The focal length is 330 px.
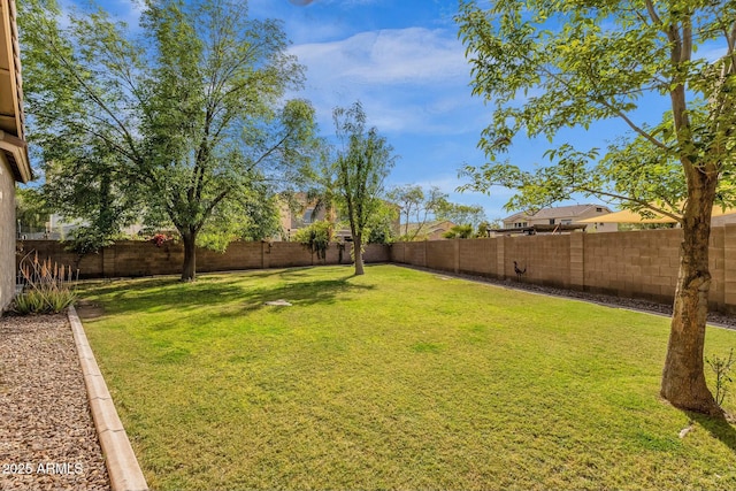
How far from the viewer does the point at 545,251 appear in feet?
35.2

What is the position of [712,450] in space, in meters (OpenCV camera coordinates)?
(2.52, 1.50, 2.41)

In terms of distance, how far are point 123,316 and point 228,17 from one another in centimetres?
1081

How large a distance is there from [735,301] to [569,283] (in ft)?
12.4

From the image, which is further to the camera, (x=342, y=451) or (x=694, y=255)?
(x=694, y=255)

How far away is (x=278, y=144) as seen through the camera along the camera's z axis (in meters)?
12.9

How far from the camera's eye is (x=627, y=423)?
2.72 m

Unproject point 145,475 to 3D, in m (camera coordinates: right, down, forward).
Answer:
(-1.44, 1.48, 2.13)

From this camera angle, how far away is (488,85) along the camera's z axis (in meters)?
3.36

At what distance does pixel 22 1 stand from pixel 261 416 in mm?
13123

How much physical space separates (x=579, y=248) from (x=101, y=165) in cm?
1449

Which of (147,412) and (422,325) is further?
(422,325)

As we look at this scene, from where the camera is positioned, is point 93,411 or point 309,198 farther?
point 309,198

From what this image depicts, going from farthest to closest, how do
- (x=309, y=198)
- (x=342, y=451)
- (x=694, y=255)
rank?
(x=309, y=198) > (x=694, y=255) > (x=342, y=451)

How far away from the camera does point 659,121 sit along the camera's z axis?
3445 millimetres

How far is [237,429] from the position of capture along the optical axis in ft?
8.73

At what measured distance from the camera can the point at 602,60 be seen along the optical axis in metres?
2.78

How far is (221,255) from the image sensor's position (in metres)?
17.2

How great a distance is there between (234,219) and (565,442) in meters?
12.1

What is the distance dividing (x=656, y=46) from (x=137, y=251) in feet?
57.1

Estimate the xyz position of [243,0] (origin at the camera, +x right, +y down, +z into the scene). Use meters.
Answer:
(-4.44, -8.71, 11.74)

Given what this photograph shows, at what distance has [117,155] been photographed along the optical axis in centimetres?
1048

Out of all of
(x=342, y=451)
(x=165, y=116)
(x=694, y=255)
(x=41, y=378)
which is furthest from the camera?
(x=165, y=116)
